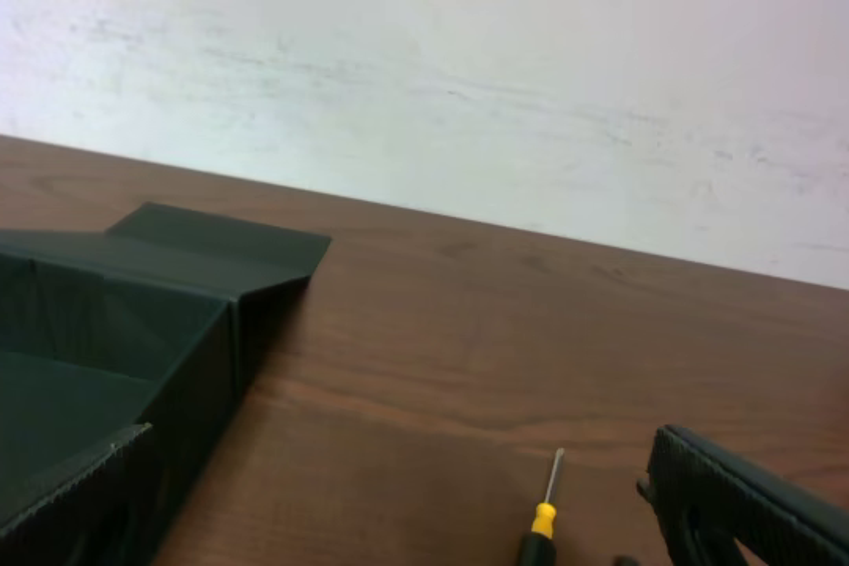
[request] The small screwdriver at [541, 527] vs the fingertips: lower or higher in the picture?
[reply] In the picture, the small screwdriver at [541, 527] appears lower than the fingertips.
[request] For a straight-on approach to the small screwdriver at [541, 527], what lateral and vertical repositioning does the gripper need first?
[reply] That's 2.9 inches right and 6.2 inches down.
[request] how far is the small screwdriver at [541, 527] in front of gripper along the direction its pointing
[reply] That'd be 4.6 inches.
